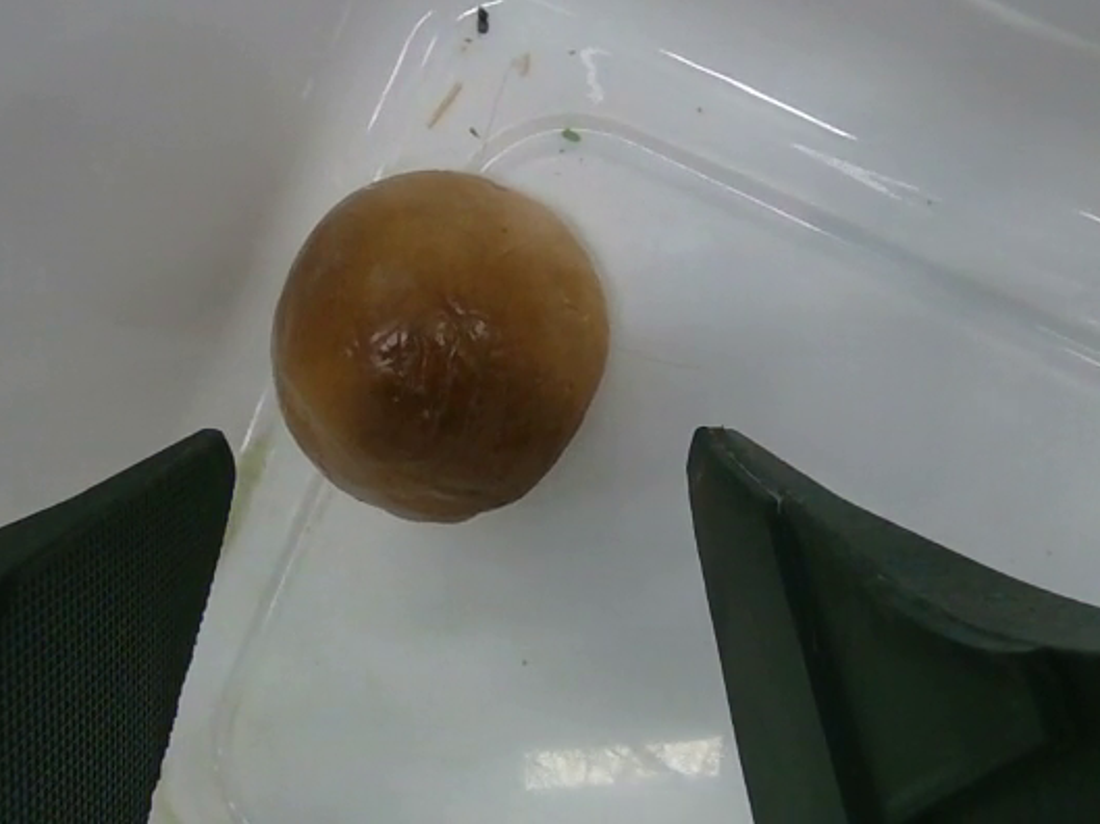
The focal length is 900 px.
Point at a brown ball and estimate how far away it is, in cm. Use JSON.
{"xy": [439, 348], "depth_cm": 17.5}
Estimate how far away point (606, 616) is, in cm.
19.7
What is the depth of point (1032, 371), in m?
0.17
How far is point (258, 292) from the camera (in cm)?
22.4
